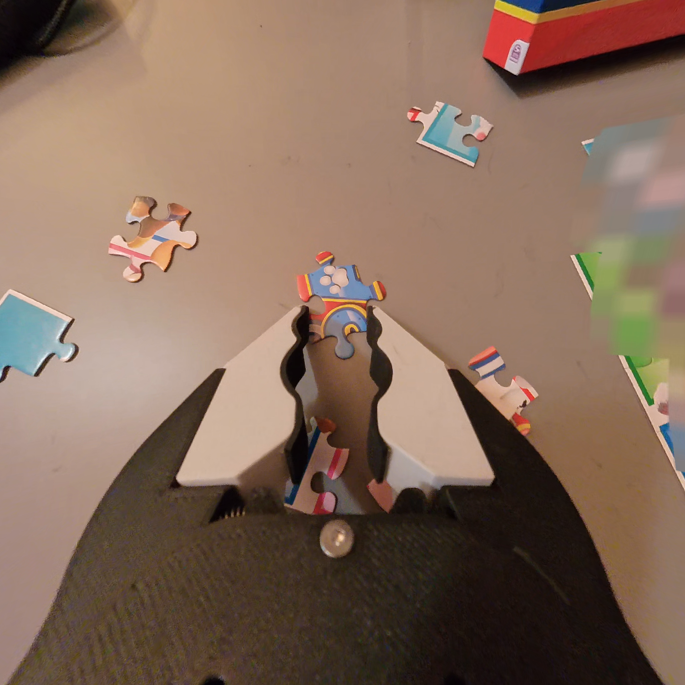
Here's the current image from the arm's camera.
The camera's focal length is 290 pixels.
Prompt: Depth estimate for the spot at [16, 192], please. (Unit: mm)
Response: around 164 mm

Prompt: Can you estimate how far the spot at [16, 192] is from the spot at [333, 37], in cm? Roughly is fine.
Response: around 22 cm

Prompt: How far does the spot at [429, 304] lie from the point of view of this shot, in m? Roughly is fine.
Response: around 0.16 m

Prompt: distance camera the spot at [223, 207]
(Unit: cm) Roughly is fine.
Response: around 16 cm

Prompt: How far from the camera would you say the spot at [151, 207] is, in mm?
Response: around 163 mm

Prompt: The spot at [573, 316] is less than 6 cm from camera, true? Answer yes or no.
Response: no

